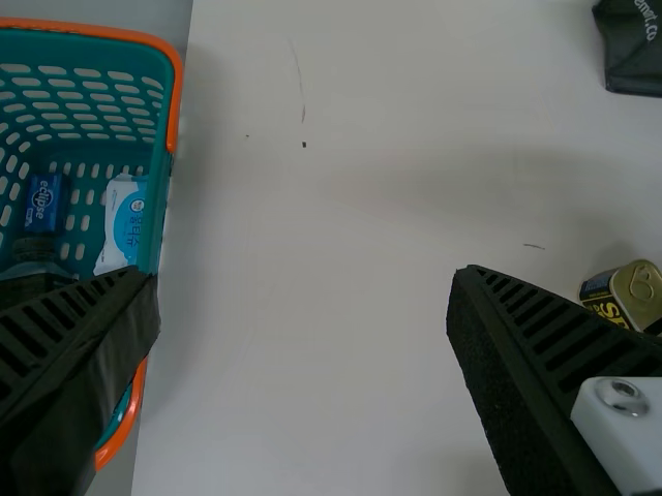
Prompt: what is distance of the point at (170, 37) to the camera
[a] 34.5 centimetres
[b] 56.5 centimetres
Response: b

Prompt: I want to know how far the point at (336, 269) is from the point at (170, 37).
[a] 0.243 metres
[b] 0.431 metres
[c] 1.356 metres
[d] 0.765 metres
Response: b

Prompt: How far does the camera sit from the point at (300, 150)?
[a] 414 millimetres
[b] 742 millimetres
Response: a

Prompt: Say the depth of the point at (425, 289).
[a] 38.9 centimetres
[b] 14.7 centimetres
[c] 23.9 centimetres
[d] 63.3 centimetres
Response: a

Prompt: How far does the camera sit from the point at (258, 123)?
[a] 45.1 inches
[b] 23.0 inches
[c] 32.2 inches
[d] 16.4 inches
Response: d

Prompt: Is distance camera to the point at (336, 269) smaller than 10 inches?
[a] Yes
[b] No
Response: b

